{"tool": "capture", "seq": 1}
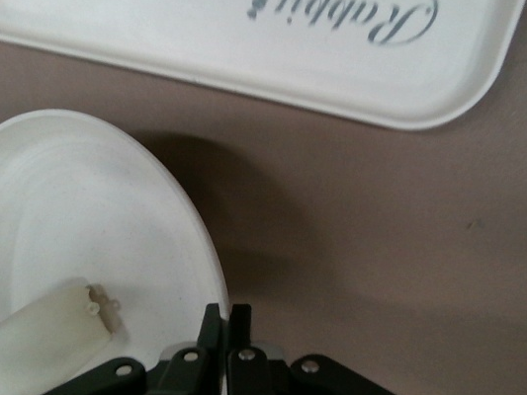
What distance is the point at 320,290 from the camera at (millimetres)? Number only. 207
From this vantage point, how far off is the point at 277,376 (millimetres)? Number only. 115
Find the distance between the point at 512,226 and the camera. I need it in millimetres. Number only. 175
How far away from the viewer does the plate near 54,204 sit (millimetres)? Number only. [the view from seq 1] 200
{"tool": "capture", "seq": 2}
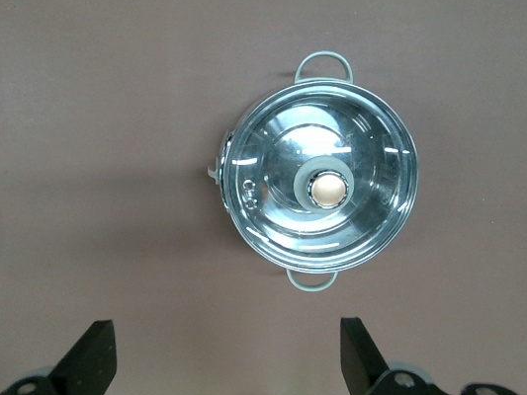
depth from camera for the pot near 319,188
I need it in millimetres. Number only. 422
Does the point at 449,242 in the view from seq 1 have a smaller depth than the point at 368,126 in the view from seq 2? yes
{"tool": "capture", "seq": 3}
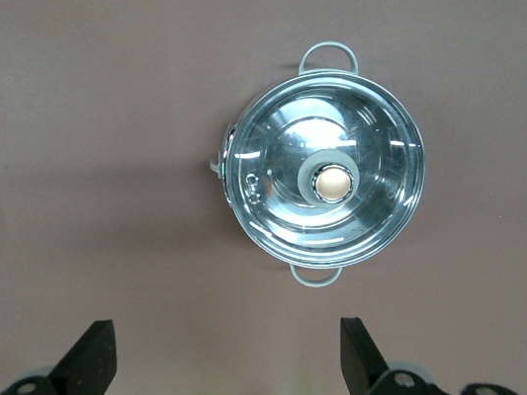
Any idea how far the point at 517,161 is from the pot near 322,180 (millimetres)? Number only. 379
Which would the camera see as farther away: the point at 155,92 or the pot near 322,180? point at 155,92
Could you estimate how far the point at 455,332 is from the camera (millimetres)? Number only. 664
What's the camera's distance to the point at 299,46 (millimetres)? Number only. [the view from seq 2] 560
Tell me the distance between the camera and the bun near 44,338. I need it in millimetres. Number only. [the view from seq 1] 190
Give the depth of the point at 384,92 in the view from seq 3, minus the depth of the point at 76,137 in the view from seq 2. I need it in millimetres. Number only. -134
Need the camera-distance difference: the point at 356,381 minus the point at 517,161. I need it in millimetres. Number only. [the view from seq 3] -467
